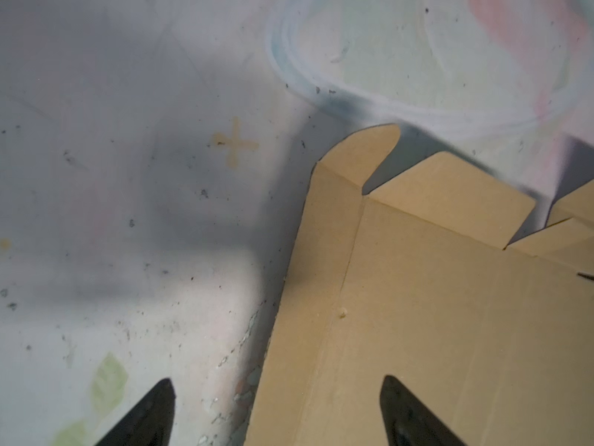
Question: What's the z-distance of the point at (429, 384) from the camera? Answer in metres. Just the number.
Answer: 0.193

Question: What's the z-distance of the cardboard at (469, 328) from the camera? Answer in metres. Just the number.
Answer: 0.204

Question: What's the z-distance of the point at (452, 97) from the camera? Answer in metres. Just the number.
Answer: 0.186

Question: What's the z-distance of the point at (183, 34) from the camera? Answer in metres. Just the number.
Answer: 0.125

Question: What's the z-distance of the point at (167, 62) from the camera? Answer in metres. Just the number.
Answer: 0.123

